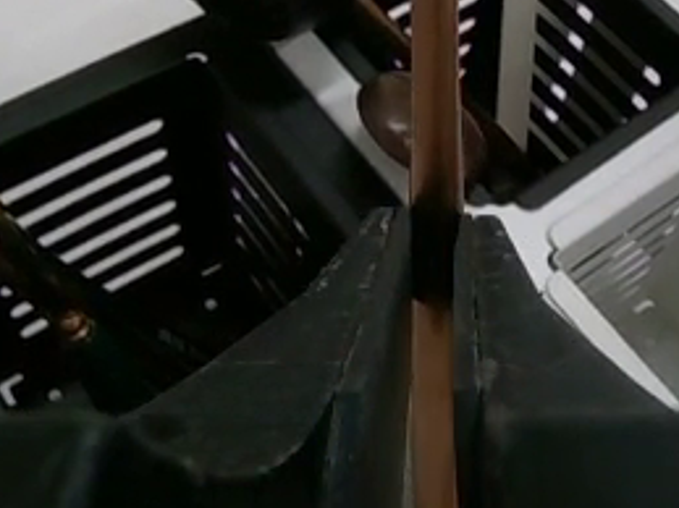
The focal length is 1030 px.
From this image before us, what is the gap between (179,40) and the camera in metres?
0.251

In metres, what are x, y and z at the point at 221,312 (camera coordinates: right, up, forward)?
(-0.035, -0.017, 0.327)

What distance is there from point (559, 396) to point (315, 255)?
0.561ft

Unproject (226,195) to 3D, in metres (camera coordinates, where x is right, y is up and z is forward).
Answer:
(-0.030, 0.017, 0.288)

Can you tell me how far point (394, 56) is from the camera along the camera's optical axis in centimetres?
25.7

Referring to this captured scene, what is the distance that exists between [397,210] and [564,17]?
0.546ft

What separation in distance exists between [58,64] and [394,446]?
1.096 ft

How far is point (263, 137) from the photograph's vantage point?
24.3 centimetres

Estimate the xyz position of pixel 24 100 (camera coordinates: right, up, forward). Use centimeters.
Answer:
(-7.1, 3.5, 24.0)

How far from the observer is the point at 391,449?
0.105 metres

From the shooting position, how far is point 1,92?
0.400m

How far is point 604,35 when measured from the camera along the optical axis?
0.280 meters

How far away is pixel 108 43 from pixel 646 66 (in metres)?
0.228

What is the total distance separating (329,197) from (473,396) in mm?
152

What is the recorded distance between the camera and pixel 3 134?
0.773 feet

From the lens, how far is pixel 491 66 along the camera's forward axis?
31.2 centimetres

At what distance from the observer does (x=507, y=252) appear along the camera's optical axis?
0.124m
